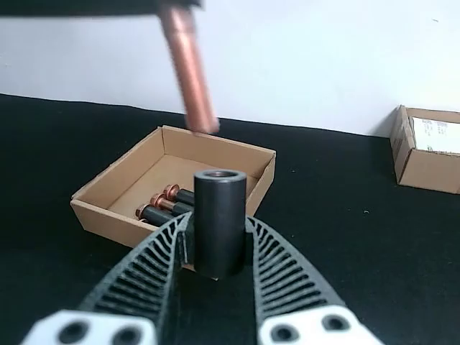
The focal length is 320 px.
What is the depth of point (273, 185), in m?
0.40
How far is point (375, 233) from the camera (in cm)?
33.6
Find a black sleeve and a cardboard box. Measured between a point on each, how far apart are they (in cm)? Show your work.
Black sleeve: pixel (219, 215), depth ≈ 11.7 cm
Cardboard box: pixel (122, 183), depth ≈ 36.9 cm
Difference in the image plane ≈ 12.4 cm
Depth difference = 36.9 - 11.7 = 25.2 cm
Straight-line distance = √(difference in the image plane² + depth difference²) = √(12.4² + 25.2²) = 28.1 cm
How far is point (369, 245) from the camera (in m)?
0.32
